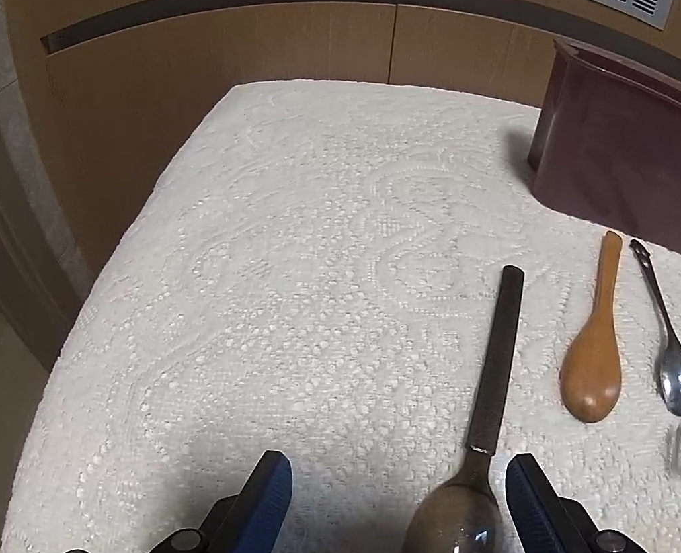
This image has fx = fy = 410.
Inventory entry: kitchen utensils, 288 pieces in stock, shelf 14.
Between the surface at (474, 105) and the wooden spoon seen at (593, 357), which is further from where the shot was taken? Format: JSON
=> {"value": "surface at (474, 105)"}
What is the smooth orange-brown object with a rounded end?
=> A wooden spoon
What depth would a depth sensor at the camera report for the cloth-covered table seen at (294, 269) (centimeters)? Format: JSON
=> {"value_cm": 20.4}
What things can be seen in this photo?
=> Three spoons, a maroon container, a white textured cloth, wooden panels and black gripper fingers
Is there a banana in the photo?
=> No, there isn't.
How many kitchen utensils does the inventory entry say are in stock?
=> The entry says 288 pieces are in stock.
